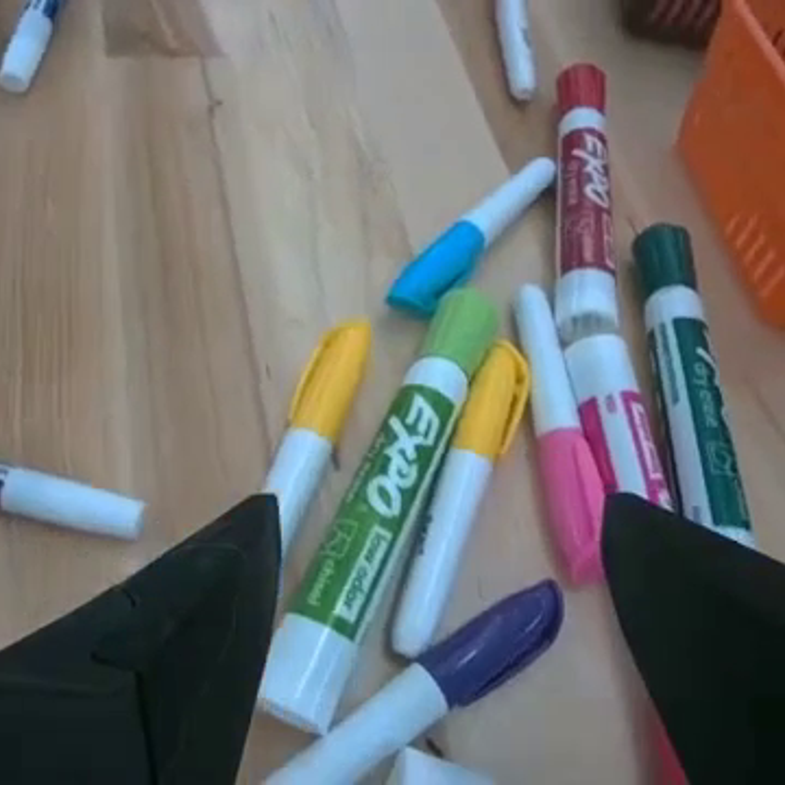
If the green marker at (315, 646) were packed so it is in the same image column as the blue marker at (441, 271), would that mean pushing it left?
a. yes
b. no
b. no
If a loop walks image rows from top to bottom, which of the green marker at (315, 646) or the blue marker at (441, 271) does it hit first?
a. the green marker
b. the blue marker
b. the blue marker
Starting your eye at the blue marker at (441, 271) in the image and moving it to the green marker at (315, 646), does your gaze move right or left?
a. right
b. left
b. left
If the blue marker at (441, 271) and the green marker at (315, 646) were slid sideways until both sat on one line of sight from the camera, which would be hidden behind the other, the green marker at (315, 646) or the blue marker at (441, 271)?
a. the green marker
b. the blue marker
b. the blue marker
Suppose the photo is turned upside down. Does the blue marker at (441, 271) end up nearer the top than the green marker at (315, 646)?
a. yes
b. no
b. no
